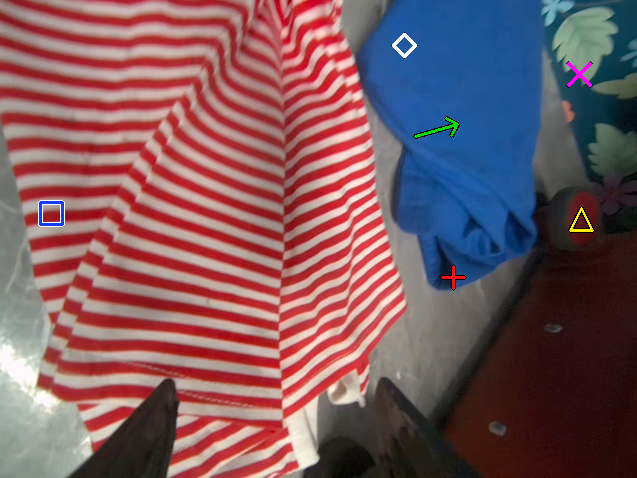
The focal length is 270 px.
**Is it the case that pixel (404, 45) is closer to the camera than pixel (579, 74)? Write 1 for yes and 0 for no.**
1

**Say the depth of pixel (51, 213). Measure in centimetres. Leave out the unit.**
10.0

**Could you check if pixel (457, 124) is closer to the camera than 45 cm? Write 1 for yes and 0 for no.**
1

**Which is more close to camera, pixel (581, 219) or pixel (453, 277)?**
pixel (453, 277)

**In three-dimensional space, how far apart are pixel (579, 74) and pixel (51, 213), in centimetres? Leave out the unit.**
56.6

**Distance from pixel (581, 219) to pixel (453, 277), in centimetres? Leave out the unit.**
14.4

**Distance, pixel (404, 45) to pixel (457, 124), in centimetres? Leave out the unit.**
7.2

